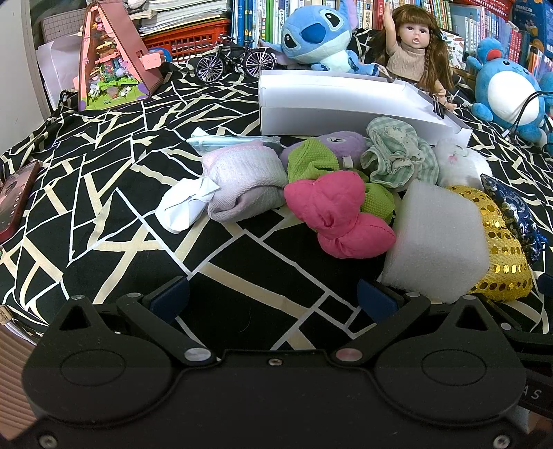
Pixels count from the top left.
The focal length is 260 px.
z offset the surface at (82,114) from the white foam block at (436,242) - 28.6cm.
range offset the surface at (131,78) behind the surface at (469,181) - 22.3cm.
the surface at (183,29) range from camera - 44.2cm.
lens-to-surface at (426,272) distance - 12.8cm.
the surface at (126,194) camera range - 21.6cm.
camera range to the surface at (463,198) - 14.3cm.
